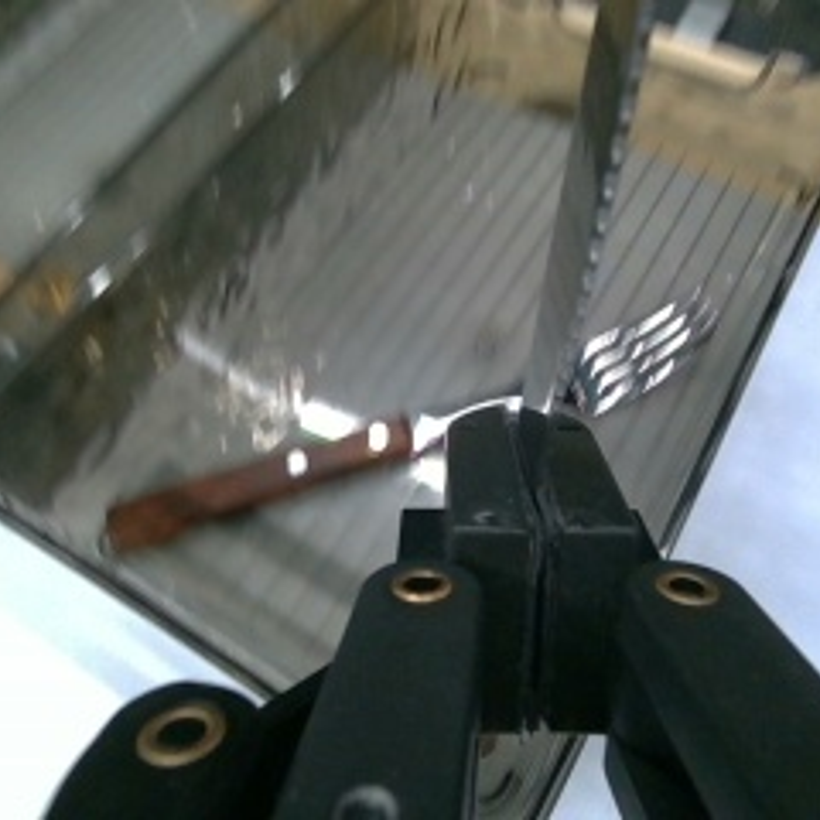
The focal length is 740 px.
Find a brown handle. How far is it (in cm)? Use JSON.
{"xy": [148, 521], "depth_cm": 22.9}
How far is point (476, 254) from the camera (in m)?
0.280
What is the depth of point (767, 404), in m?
0.249
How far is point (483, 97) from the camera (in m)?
0.315
